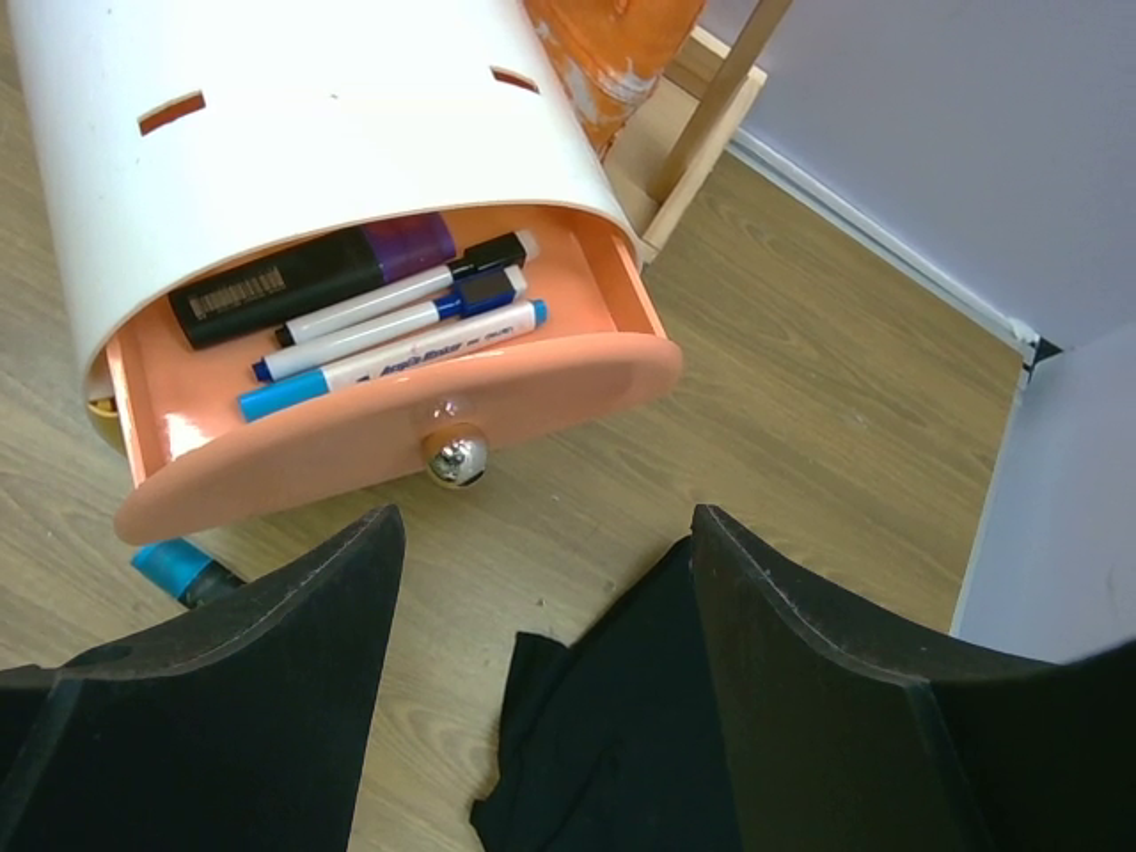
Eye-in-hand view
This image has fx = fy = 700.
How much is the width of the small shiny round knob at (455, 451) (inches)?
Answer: 0.8
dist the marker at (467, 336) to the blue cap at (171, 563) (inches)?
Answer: 9.1
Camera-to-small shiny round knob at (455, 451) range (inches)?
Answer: 9.0
